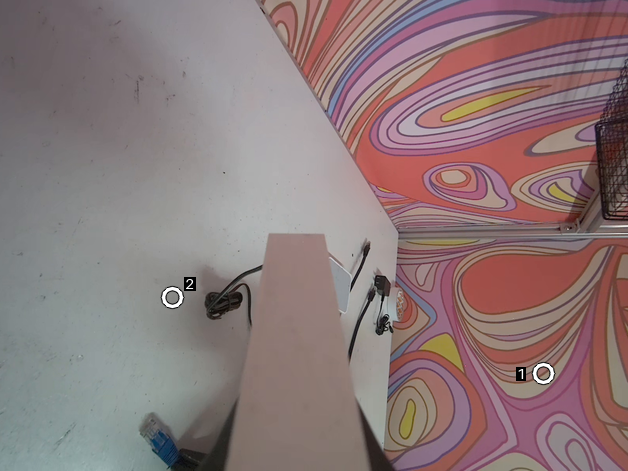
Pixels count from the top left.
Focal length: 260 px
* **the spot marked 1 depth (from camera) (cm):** 67.7
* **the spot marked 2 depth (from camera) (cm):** 22.6
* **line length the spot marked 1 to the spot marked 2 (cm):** 84.4
